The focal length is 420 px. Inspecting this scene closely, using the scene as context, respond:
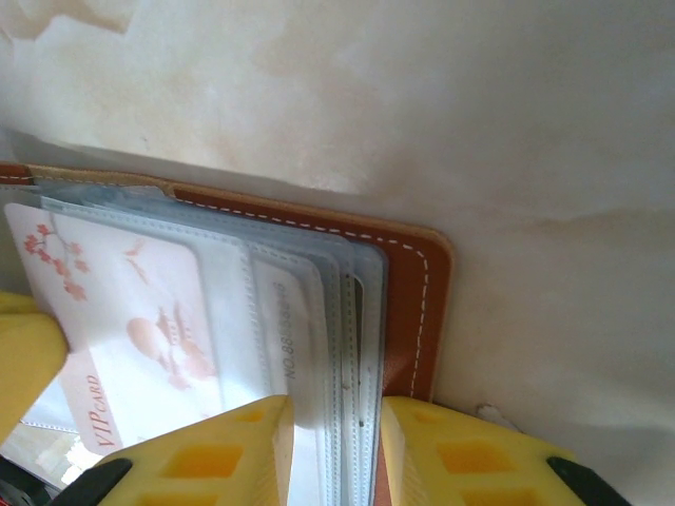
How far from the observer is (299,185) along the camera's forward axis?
77 millimetres

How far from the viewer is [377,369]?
86 millimetres

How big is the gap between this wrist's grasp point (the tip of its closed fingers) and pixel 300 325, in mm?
25

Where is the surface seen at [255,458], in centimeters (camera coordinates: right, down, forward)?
(-1.3, 3.1, 6.4)

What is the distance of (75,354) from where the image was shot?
0.395 ft

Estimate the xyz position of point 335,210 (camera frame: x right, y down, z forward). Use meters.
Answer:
(0.000, -0.009, 0.076)

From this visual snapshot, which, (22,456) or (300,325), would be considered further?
(22,456)

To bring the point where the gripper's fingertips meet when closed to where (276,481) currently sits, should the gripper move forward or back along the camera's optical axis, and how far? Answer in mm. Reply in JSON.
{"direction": "back", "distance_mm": 20}

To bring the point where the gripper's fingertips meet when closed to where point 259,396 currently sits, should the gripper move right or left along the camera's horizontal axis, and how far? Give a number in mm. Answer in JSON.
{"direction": "left", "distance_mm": 20}

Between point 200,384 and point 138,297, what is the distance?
0.028 meters

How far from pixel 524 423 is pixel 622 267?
0.039 metres

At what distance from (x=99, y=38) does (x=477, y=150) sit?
0.242ft

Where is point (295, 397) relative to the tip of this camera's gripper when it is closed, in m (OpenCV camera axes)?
(-0.010, -0.003, 0.002)

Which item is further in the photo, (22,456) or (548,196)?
(22,456)

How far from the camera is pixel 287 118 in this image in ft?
0.233

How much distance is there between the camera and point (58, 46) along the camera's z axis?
84 millimetres

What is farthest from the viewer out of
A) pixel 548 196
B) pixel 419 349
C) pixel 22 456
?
pixel 22 456

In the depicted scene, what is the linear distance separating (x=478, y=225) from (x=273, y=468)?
0.175 feet

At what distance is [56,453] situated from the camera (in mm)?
235

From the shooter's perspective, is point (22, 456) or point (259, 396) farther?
point (22, 456)

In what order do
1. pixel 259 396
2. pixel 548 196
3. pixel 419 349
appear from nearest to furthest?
pixel 548 196 < pixel 419 349 < pixel 259 396

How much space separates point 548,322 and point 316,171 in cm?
4.7

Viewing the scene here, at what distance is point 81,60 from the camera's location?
0.084 meters

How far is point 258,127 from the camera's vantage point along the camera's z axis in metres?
0.074

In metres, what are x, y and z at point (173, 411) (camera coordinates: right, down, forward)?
(-0.047, 0.044, 0.119)

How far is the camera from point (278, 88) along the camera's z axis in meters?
0.069

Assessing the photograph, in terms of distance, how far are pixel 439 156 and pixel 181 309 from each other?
66mm
